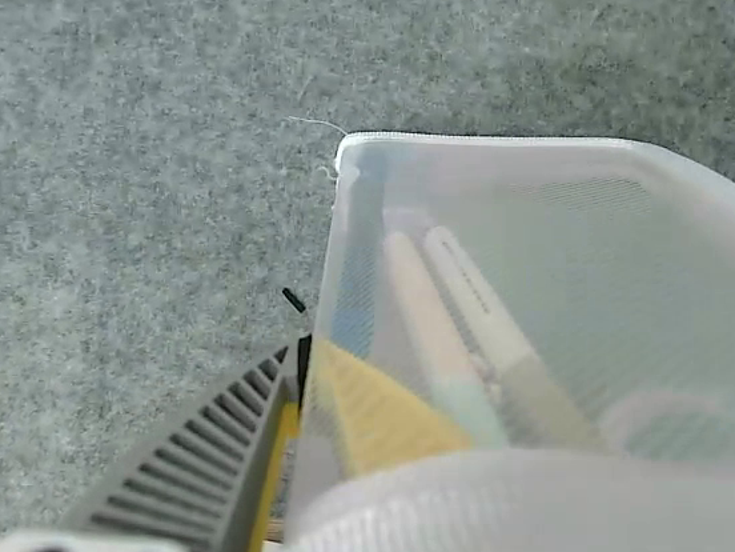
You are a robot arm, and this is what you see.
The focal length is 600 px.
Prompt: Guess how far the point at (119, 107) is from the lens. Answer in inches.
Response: That's 9.5 in.

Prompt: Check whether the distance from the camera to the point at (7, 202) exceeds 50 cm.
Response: No.

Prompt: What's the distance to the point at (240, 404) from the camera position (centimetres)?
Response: About 8.6 cm.

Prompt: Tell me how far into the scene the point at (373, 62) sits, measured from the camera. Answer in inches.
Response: Maybe 9.9 in.

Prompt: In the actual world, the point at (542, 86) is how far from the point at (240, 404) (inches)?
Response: Around 8.7 in.

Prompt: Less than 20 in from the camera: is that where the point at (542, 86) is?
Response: Yes.

